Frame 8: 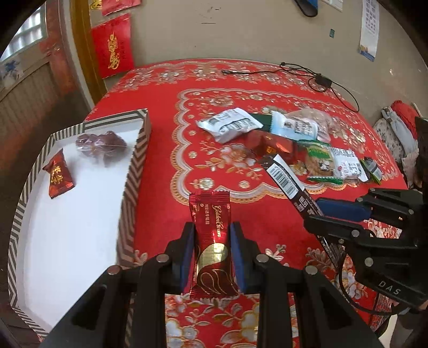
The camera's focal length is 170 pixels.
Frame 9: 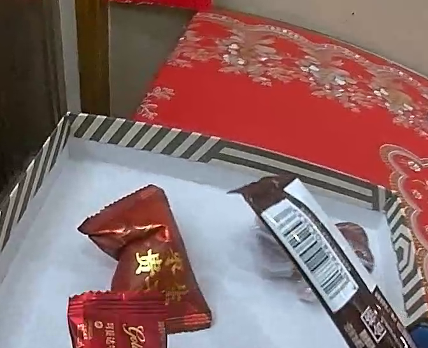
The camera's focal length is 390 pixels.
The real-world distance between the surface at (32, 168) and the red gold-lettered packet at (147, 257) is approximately 0.083 m.
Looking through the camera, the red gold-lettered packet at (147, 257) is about 0.172 m away.
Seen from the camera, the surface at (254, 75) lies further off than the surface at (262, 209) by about 0.318 m.
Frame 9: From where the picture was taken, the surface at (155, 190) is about 0.201 m away.
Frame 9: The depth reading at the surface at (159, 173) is 0.256 m.
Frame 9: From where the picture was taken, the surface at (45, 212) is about 0.213 m away.
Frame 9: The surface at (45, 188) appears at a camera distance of 0.215 m.
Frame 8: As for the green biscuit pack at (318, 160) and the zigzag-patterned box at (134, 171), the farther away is the green biscuit pack.
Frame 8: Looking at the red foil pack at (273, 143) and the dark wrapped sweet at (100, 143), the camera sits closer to the dark wrapped sweet.
